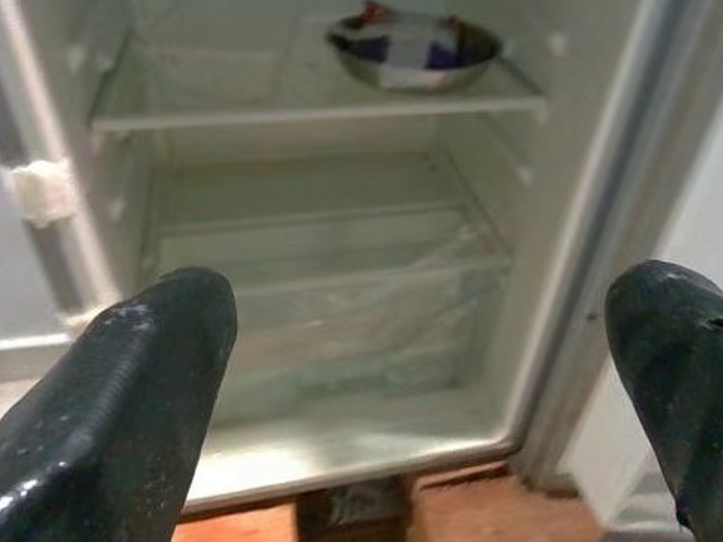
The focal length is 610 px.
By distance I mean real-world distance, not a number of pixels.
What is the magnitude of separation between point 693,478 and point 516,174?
0.523m

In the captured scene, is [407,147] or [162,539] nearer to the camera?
[162,539]

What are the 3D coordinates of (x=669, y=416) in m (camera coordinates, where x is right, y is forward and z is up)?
(0.042, 0.081, -0.020)

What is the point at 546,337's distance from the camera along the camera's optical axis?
0.589m

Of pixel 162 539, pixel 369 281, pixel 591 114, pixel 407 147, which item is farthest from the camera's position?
pixel 407 147

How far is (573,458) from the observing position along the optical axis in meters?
0.647

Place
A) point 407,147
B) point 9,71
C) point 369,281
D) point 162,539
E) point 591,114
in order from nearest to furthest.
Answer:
point 162,539 < point 9,71 < point 591,114 < point 369,281 < point 407,147

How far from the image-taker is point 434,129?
77.8 cm

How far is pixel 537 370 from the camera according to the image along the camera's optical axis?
0.619 metres

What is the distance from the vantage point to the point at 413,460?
2.307 feet

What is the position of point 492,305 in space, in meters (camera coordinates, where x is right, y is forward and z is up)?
(0.148, 0.675, -0.039)

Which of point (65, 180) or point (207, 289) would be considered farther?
point (65, 180)

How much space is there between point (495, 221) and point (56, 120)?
0.418m

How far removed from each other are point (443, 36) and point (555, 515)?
0.541 meters

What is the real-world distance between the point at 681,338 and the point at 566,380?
558 mm

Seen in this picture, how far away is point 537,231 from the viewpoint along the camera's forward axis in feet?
1.832

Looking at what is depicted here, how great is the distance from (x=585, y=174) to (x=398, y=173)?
31.8 centimetres

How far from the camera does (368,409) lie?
28.91 inches

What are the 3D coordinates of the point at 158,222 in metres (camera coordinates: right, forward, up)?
(-0.229, 0.690, 0.054)

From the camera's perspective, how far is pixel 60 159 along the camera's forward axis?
0.422m

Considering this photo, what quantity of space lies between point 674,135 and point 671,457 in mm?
399

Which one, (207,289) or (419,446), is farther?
(419,446)

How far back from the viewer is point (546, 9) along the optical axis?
482 millimetres
